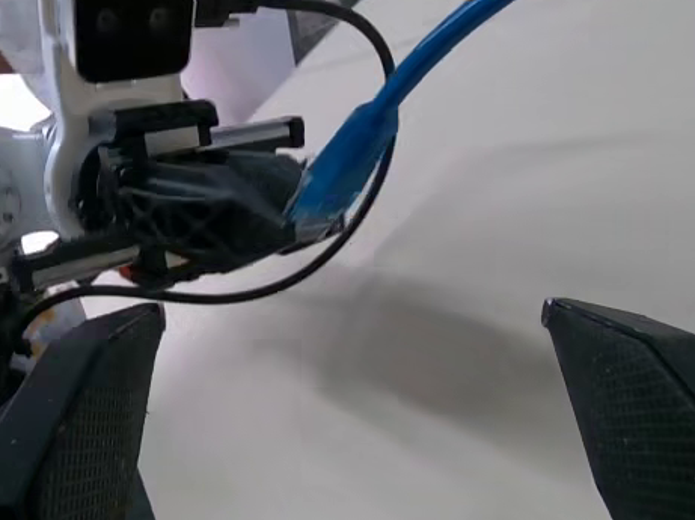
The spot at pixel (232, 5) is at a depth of 20.9 cm.
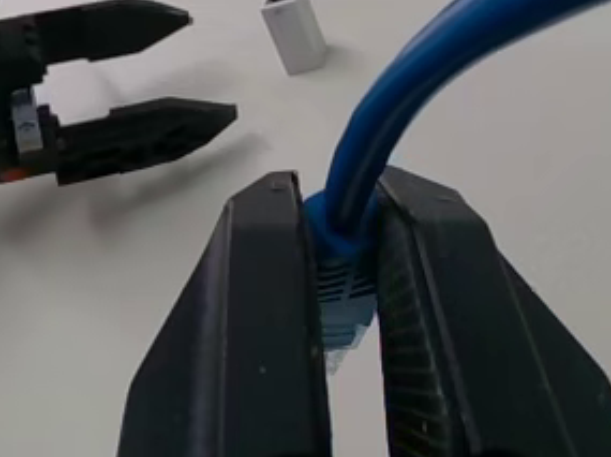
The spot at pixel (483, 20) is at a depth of 6.1 cm.
